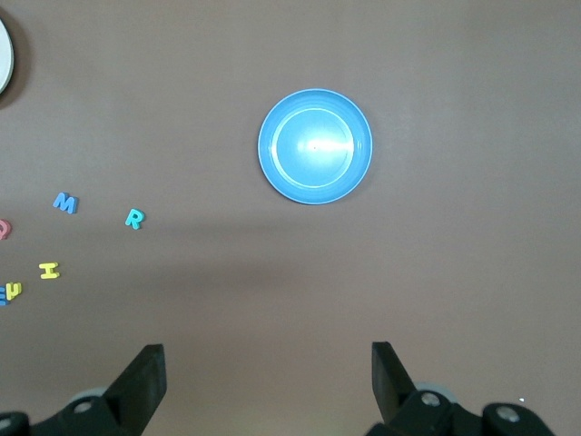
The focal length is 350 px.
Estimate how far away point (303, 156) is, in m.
0.628
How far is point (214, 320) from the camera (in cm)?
67.7
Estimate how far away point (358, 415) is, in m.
0.690
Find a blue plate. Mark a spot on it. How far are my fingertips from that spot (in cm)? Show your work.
Where the fingertips would meet: at (269, 347), depth ≈ 16.4 cm
Blue plate: at (315, 143), depth ≈ 62.4 cm
Ahead = object depth − fingertip depth = 62.4 − 16.4 = 46.0 cm
Right of the fingertips ≈ 5.1 cm
Down from the fingertips ≈ -19.5 cm
Straight-line distance = √(ahead² + right² + down²) = √(46.0² + 5.1² + (-19.5)²) = 50.2 cm
